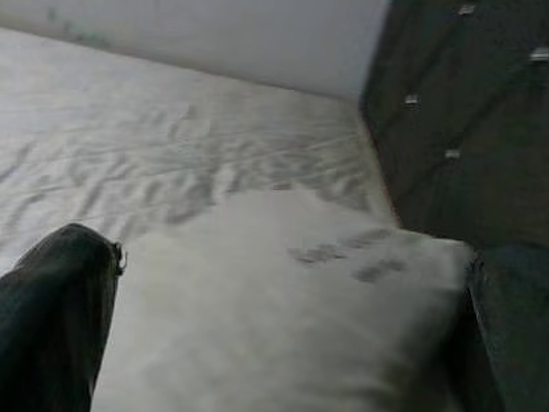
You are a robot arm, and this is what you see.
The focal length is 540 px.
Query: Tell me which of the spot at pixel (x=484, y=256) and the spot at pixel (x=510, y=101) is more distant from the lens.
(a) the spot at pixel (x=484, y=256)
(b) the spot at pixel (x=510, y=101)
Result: (b) the spot at pixel (x=510, y=101)
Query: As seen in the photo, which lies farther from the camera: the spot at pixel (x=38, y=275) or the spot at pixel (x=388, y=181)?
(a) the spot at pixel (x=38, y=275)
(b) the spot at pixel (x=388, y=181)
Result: (b) the spot at pixel (x=388, y=181)
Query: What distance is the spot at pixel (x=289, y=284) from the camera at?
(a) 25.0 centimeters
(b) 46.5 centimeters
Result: (b) 46.5 centimeters
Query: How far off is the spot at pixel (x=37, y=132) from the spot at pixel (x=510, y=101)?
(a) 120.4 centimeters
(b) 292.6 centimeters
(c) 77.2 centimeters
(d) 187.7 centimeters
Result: (c) 77.2 centimeters
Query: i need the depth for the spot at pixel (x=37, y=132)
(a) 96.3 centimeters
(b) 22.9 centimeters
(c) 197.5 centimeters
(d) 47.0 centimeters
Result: (a) 96.3 centimeters
